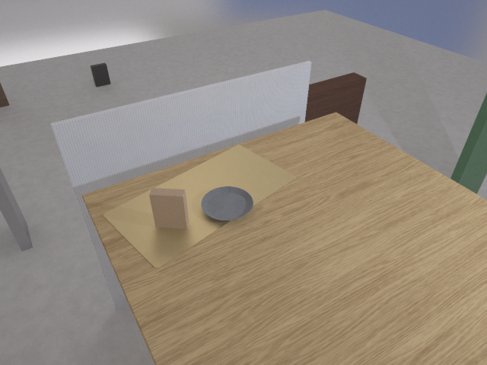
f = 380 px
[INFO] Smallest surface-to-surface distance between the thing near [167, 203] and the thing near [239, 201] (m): 0.051
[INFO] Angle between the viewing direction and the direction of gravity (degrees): 52
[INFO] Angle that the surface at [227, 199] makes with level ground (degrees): 0
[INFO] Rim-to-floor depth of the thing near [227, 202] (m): 0.012
